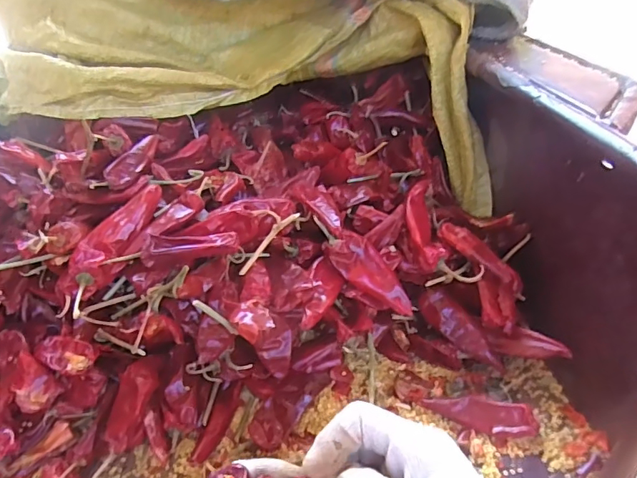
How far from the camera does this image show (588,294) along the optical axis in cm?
39.6

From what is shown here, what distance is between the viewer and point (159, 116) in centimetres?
50.1

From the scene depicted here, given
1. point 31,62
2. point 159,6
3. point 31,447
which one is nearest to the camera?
point 31,447

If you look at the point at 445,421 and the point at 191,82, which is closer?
the point at 445,421

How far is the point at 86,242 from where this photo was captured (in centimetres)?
39.9

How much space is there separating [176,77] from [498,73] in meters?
0.304

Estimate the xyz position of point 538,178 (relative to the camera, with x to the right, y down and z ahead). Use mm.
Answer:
(189, -52, 438)

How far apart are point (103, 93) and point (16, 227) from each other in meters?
0.157

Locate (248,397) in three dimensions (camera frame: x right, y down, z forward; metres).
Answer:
(-0.063, 0.143, 0.438)

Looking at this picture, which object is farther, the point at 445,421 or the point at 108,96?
the point at 108,96

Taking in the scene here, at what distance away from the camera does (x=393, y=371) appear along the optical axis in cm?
45.7

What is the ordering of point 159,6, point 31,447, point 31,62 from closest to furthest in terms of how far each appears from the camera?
1. point 31,447
2. point 31,62
3. point 159,6

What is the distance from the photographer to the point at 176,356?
17.01 inches

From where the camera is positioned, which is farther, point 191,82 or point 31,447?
point 191,82

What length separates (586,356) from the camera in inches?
16.09

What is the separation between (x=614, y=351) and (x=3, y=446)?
1.540 feet

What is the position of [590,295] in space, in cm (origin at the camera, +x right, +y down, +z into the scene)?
(20.9, 4.4, 39.4)

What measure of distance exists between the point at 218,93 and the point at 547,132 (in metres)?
0.319

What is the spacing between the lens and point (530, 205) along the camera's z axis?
0.461 meters

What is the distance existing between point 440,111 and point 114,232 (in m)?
0.345

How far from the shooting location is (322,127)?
60.7 centimetres

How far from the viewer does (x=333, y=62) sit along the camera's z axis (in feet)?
1.844

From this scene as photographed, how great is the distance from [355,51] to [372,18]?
39mm
